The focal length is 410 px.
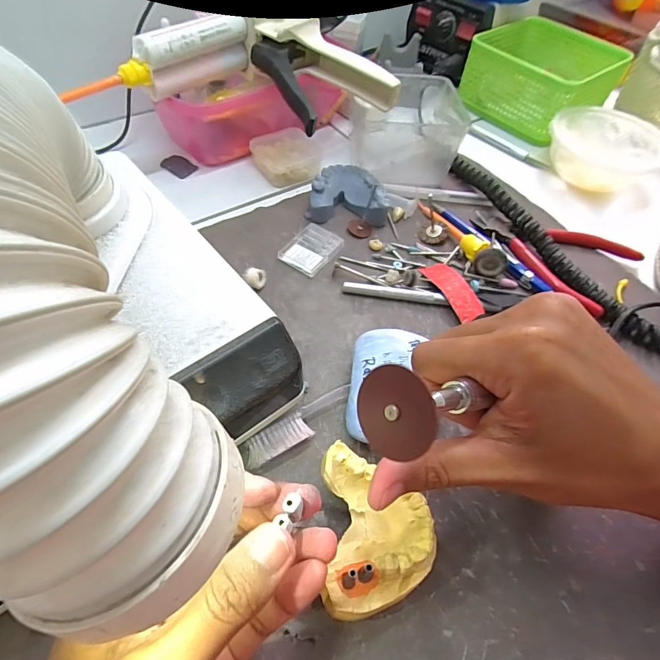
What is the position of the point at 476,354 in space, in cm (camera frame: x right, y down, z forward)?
(5.7, 1.0, 16.2)

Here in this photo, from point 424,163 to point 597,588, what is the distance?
35.1cm

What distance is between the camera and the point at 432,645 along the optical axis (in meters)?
0.189

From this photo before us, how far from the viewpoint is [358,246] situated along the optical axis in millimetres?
336

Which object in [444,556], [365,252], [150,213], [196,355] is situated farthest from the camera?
[365,252]

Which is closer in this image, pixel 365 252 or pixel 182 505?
pixel 182 505

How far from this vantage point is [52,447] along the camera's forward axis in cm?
6.9

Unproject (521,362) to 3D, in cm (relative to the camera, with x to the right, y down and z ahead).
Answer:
(7.0, 1.2, 15.1)

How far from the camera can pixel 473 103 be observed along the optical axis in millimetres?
474

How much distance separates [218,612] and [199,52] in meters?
0.371

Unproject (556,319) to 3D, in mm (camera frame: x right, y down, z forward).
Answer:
(87, -4, 160)

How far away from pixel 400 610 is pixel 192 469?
0.505 ft

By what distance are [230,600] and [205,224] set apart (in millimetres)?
278

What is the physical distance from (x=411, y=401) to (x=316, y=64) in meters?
0.360

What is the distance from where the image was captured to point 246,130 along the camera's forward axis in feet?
1.276

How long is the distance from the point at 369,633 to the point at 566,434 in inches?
5.06

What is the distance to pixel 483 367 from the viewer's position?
0.160 meters

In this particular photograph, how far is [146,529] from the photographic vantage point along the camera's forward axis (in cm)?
8.8

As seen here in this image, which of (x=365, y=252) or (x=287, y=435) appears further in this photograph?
(x=365, y=252)

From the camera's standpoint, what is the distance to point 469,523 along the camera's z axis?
0.720ft

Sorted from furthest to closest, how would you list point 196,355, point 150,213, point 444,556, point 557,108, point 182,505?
point 557,108 > point 150,213 > point 444,556 > point 196,355 > point 182,505

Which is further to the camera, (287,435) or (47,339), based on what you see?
(287,435)

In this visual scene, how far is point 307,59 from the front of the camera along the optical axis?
14.88 inches
